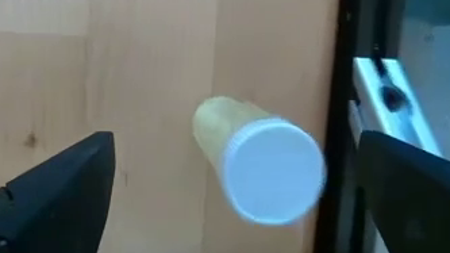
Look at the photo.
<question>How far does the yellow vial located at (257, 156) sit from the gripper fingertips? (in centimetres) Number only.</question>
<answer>0.6</answer>
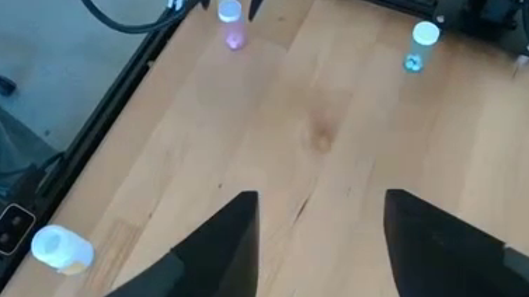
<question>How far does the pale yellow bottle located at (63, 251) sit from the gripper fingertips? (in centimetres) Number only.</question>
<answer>36.9</answer>
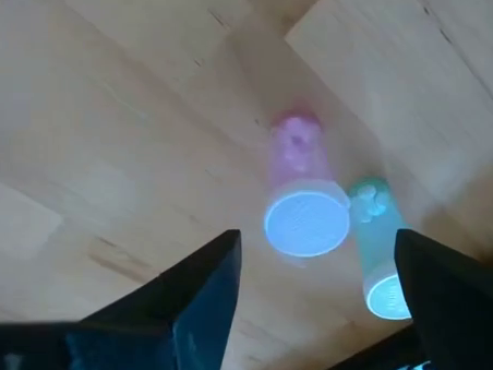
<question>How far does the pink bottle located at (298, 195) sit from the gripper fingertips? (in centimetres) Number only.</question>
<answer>1.7</answer>
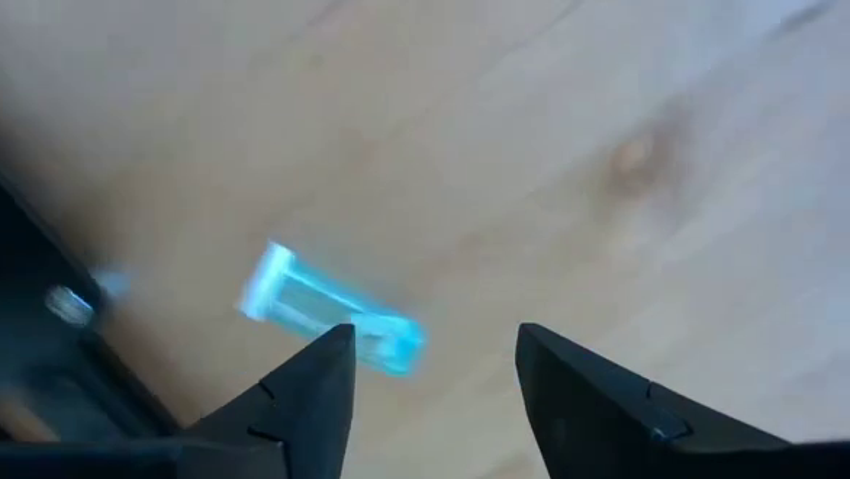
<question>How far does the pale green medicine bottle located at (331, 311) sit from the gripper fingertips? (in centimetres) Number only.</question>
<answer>8.2</answer>
